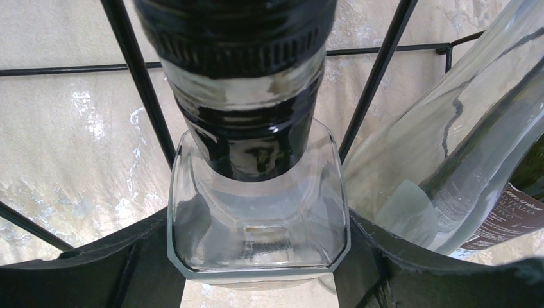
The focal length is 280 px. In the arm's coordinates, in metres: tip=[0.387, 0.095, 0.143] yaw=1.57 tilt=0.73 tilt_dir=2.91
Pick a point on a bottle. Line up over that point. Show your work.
Bottle: pixel (257, 235)
Going straight down, the gripper lands at: (261, 201)
Gap right in the picture: about -0.010 m
Gap up in the picture: about 0.003 m
Picture right, in the arm's axes = (cos(yaw), sin(yaw)) = (cos(1.57), sin(1.57)) = (0.001, 1.000)
Picture up, in the arm's axes = (-sin(yaw), cos(yaw)) = (-1.000, 0.001)
Move = gap right * picture right + gap up * picture up = -0.010 * (0.001, 1.000) + 0.003 * (-1.000, 0.001) = (-0.003, -0.010) m
Goal = tip + move = (0.387, 0.095) + (-0.003, -0.010) = (0.384, 0.085) m
Distance to move = sqrt((-0.003)^2 + (-0.010)^2) = 0.010 m
Already lined up (within 0.02 m)? 0.010 < 0.02, so yes
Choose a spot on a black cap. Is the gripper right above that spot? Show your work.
Black cap: pixel (227, 38)
Going straight down, the gripper lands at: (261, 201)
Gap right in the picture: about -0.021 m
Gap up in the picture: about 0.057 m
Picture right, in the arm's axes = (cos(yaw), sin(yaw)) = (cos(1.57), sin(1.57)) = (0.001, 1.000)
Picture up, in the arm's axes = (-sin(yaw), cos(yaw)) = (-1.000, 0.001)
Move = gap right * picture right + gap up * picture up = -0.021 * (0.001, 1.000) + 0.057 * (-1.000, 0.001) = (-0.057, -0.021) m
Goal = tip + move = (0.387, 0.095) + (-0.057, -0.021) = (0.330, 0.074) m
Distance to move = sqrt((-0.057)^2 + (-0.021)^2) = 0.061 m
Lined up (within 0.02 m)? 0.061 >= 0.02, so no
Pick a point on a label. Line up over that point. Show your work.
Label: pixel (514, 219)
Going straight down, the gripper lands at: (261, 201)
Gap right in the picture: about 0.152 m
Gap up in the picture: about -0.016 m
Picture right, in the arm's axes = (cos(yaw), sin(yaw)) = (cos(1.57), sin(1.57)) = (0.001, 1.000)
Picture up, in the arm's axes = (-sin(yaw), cos(yaw)) = (-1.000, 0.001)
Move = gap right * picture right + gap up * picture up = 0.152 * (0.001, 1.000) + (-0.016) * (-1.000, 0.001) = (0.016, 0.152) m
Goal = tip + move = (0.387, 0.095) + (0.016, 0.152) = (0.403, 0.247) m
Distance to move = sqrt(0.016^2 + 0.152^2) = 0.153 m
Already lined up (within 0.02 m)? 0.153 >= 0.02, so no
